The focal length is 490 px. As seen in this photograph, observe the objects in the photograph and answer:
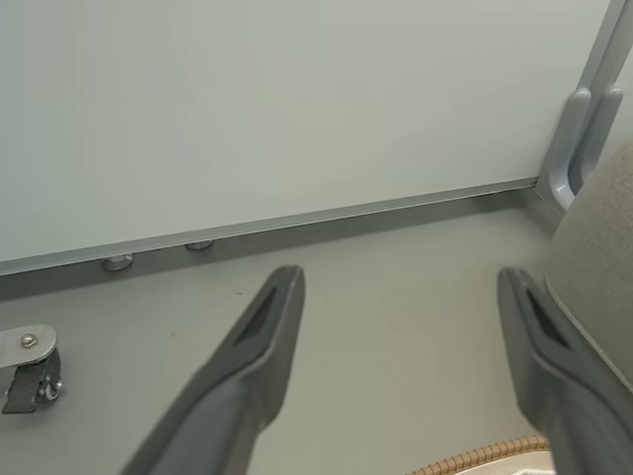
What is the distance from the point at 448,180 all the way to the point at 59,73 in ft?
1.664

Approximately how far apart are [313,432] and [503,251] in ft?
1.388

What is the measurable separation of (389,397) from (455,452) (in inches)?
3.79

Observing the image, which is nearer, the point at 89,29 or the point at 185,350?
the point at 89,29

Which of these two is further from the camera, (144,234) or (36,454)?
(144,234)

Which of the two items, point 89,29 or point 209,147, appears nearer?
point 89,29

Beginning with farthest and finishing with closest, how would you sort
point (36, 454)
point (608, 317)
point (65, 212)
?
point (65, 212) > point (36, 454) > point (608, 317)

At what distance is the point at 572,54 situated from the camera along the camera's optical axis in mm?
643

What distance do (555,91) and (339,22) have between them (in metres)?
0.360

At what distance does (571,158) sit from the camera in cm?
76.9

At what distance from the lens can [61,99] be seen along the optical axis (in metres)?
0.497

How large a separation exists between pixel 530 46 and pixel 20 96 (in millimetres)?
583

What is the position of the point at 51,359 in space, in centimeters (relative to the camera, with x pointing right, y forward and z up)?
(-27.2, 53.2, -12.7)

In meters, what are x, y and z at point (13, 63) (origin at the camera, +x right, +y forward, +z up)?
(-0.266, 0.465, 0.155)

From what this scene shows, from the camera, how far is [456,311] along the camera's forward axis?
25.71 inches

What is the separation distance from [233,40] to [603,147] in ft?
2.071

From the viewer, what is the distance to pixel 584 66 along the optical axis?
2.175ft

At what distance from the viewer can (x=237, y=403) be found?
75 millimetres

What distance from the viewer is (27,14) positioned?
1.456 ft

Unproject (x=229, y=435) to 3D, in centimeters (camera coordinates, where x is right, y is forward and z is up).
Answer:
(-1.3, 7.2, -2.9)

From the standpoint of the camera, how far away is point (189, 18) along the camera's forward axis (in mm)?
482

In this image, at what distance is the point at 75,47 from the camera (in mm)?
471

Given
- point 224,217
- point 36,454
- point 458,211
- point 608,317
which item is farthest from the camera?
point 458,211
